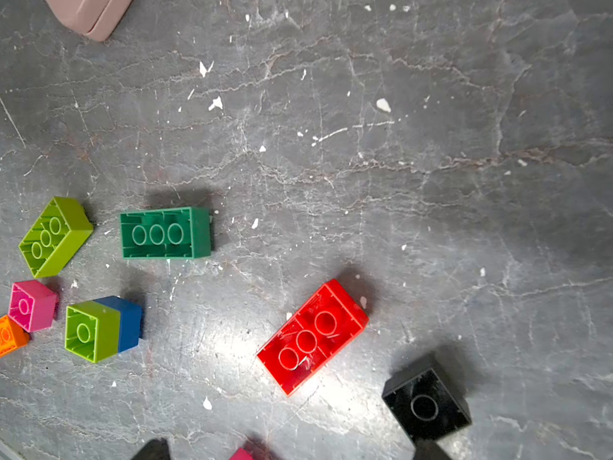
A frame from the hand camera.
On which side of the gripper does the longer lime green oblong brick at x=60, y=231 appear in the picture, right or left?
Left
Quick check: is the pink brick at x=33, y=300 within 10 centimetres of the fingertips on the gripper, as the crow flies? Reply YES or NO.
NO
